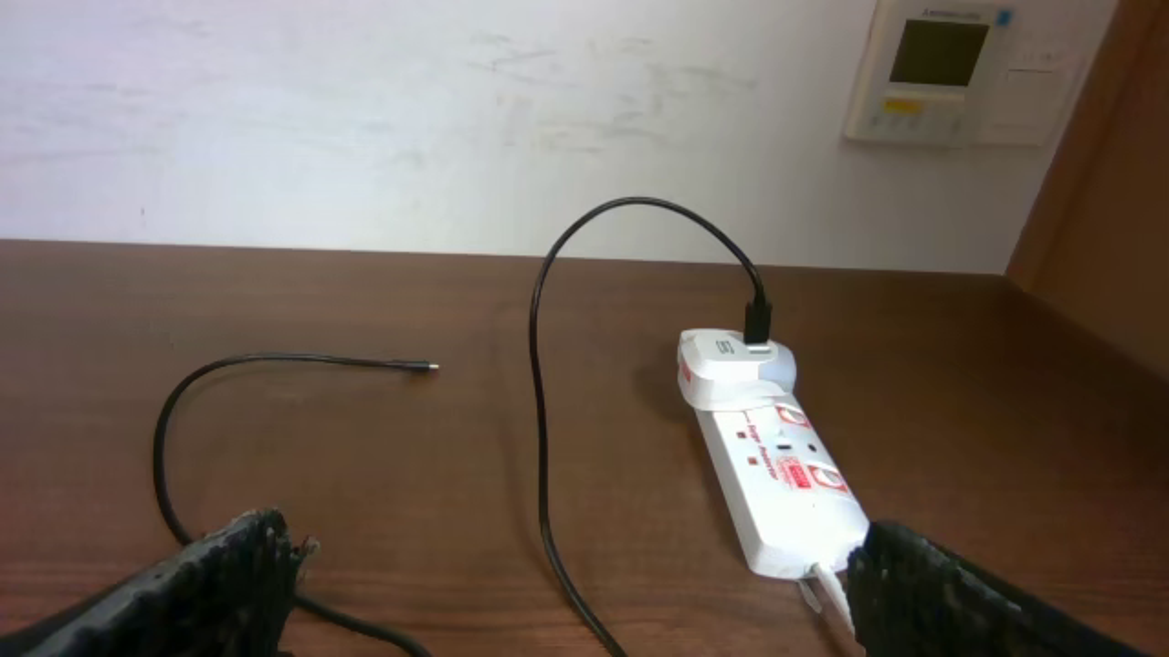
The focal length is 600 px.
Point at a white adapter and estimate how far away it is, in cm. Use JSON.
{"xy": [800, 522], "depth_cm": 30.2}
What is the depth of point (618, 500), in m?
0.339
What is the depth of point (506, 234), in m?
0.616
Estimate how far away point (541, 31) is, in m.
0.526
